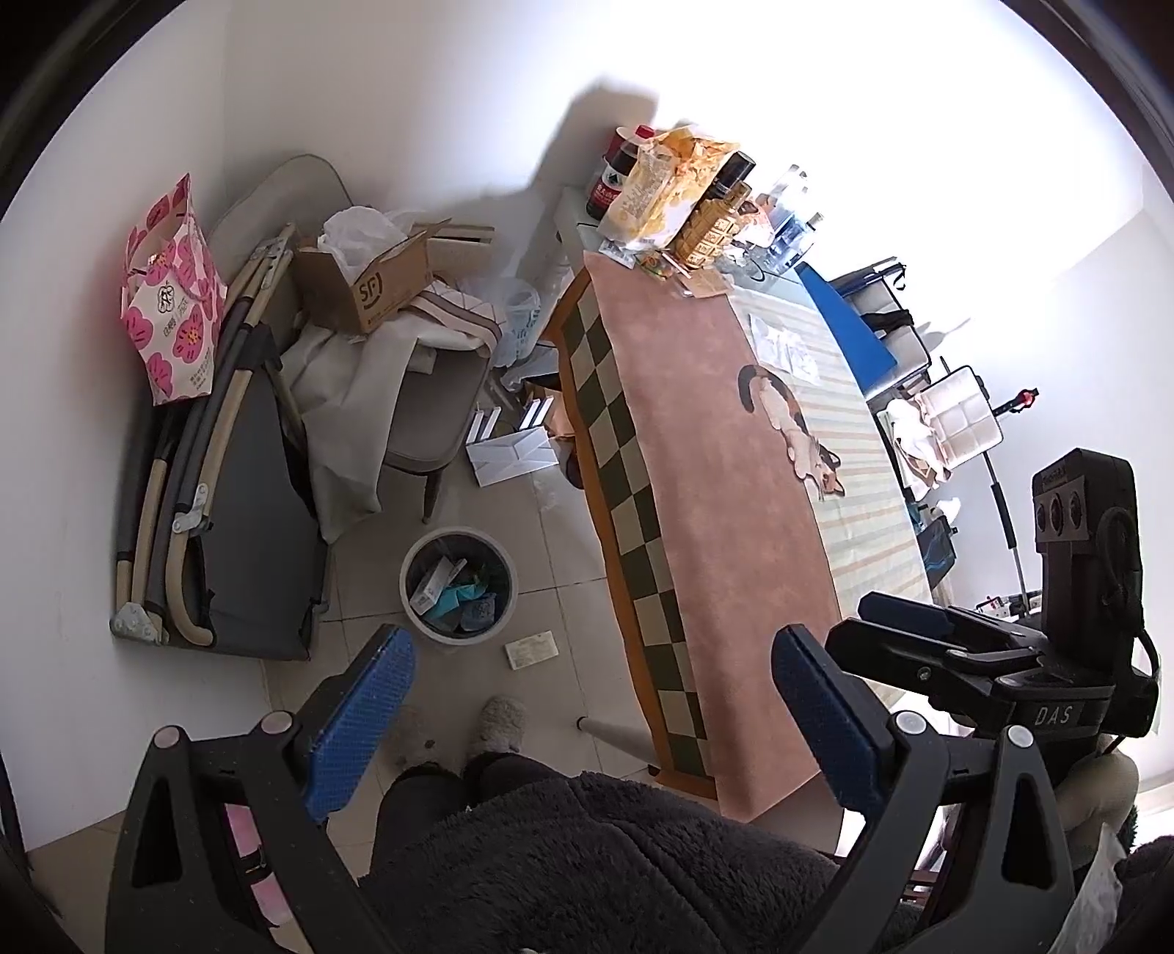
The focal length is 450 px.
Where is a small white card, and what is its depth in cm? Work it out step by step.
Position in the image: (530, 650)
Endpoints: (507, 659), (555, 641)
Size in pixels = √((555 - 507)² + (659 - 641)²) = 51 px
Real size ≈ 13.7 cm
Depth = focal length · real size / size in pixels = 450 · 13.7 / 51 = 120.9 cm
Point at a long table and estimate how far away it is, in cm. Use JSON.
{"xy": [720, 514], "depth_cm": 61.3}
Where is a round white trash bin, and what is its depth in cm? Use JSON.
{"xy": [459, 584], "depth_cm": 94.4}
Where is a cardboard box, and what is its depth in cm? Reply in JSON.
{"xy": [367, 283], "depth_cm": 58.8}
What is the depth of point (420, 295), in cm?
74.9
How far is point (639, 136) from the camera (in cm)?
60.6
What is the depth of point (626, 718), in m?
1.172
